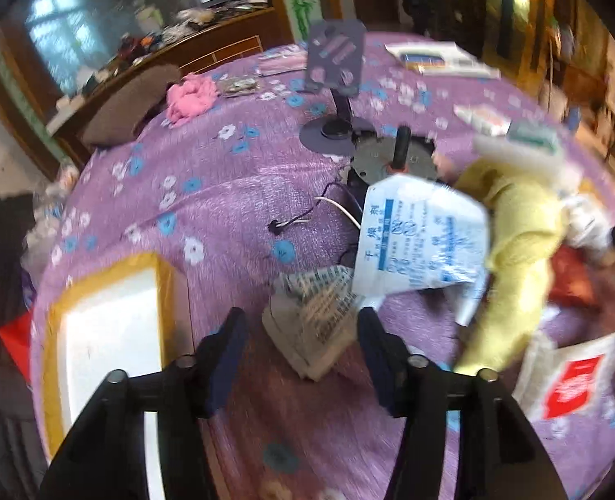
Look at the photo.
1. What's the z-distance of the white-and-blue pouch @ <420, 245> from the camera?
11.1 cm from the camera.
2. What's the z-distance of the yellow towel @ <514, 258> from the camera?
9.2 cm from the camera.
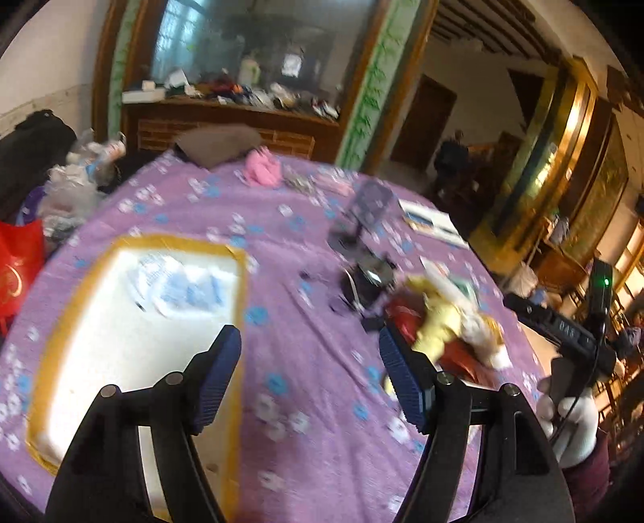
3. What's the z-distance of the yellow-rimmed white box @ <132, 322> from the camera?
21.2 cm from the camera.
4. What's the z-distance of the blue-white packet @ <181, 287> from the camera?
24.0 cm from the camera.
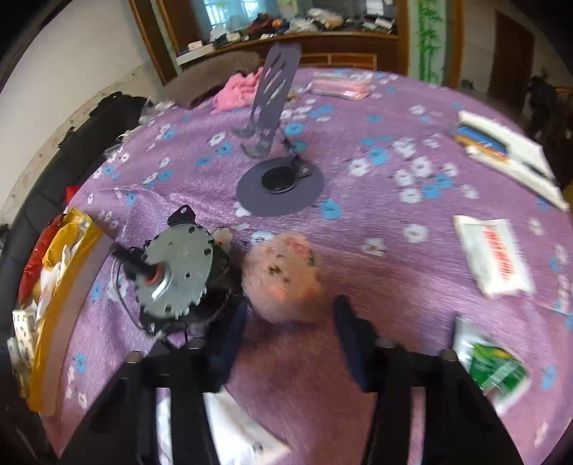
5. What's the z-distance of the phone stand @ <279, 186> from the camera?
18.7 cm from the camera.
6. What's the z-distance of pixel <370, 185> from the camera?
17.4 cm from the camera.
